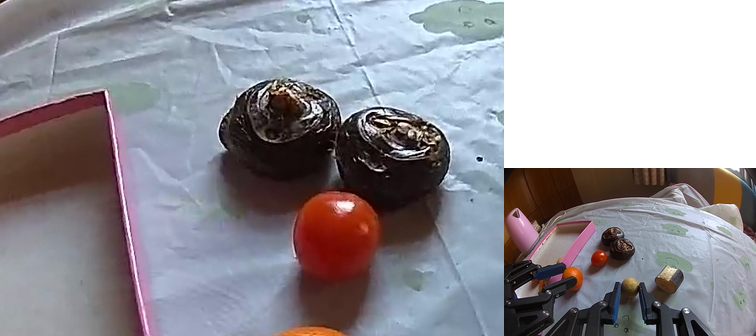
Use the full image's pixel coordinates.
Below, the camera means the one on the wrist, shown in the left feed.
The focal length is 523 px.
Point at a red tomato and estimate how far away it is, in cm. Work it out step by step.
Location: (336, 248)
Edges: (337, 190), (337, 282)
Apparent size = 282 − 190 = 92 px
Physical size ≈ 3.0 cm
Depth = focal length × physical size ÷ apparent size = 523 × 3.0 ÷ 92 = 17.1 cm
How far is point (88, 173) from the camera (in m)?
0.211
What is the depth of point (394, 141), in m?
0.190
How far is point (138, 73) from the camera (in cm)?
26.0
